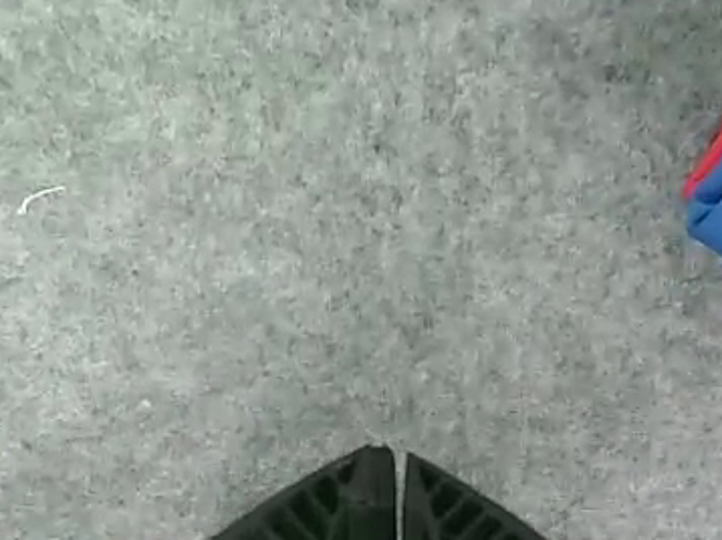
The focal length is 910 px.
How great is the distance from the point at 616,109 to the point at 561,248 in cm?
3.5

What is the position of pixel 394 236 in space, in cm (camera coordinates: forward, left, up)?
(22.0, -0.8, 0.8)

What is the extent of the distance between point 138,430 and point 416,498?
13.2cm

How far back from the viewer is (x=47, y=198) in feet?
0.733

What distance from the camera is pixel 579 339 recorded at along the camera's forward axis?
0.223 metres

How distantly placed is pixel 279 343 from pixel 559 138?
8.5 centimetres

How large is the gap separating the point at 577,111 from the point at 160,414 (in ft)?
0.418

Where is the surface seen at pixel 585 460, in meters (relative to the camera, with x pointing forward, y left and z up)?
(0.230, -0.058, -0.050)

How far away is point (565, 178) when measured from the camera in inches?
8.41

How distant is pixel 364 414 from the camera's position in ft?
0.762

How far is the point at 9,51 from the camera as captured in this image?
21.5cm

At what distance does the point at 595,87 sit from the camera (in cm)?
20.8

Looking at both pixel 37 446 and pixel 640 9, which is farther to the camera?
pixel 37 446

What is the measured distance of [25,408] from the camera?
0.238 metres

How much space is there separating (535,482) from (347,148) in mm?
99

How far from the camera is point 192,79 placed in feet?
0.703

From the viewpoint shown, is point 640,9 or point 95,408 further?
point 95,408

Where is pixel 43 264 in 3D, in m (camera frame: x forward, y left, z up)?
(0.228, 0.075, 0.001)

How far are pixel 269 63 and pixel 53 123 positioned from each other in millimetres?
51

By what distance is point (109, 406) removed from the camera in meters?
0.236
